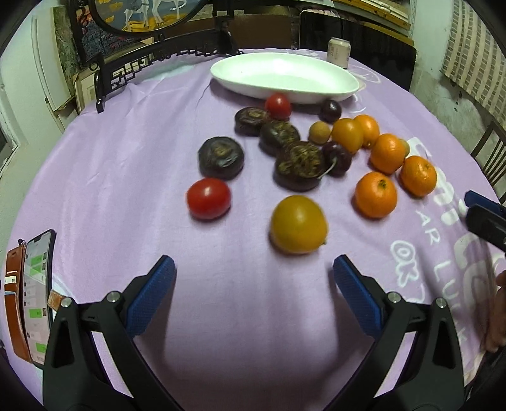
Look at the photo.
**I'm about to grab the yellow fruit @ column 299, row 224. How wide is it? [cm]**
around 3.6 cm

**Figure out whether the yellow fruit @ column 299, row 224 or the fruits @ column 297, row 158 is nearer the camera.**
the yellow fruit

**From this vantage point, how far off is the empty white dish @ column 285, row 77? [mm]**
around 306 mm

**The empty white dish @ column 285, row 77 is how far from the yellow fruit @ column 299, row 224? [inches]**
around 12.4 in

